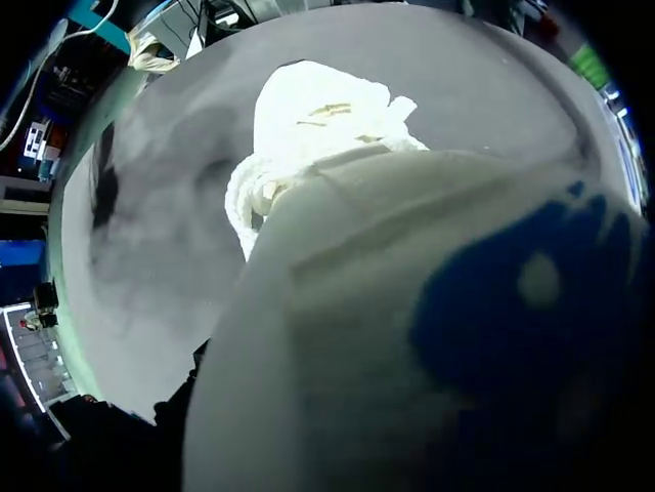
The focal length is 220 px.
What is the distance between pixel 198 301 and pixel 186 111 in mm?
216

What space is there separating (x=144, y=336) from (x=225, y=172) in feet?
0.783

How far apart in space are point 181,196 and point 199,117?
0.091 metres

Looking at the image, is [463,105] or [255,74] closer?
[463,105]

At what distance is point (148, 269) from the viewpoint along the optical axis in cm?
19.1

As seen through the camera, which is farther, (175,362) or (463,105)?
(175,362)

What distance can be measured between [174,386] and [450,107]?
44.8 centimetres

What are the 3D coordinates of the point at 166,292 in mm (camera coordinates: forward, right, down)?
(187, -166, 51)

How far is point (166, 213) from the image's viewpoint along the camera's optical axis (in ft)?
0.607

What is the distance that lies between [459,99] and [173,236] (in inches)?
12.33

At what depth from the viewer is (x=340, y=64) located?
0.514ft

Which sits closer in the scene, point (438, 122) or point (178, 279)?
point (438, 122)

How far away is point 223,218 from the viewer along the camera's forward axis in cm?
17.4

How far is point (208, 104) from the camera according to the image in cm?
17.8

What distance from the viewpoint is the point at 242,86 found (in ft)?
0.563

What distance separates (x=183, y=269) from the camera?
182 millimetres

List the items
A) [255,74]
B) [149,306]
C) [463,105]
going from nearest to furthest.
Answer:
1. [463,105]
2. [255,74]
3. [149,306]

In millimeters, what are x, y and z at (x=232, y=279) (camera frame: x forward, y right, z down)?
(173, -75, 29)

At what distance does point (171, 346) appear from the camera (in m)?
0.189

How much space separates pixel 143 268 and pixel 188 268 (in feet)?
0.273

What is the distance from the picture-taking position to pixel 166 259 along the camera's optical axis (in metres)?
0.186

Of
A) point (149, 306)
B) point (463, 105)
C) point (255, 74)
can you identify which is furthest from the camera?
point (149, 306)

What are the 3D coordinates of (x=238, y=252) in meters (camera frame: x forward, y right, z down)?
(0.172, -0.068, 0.006)
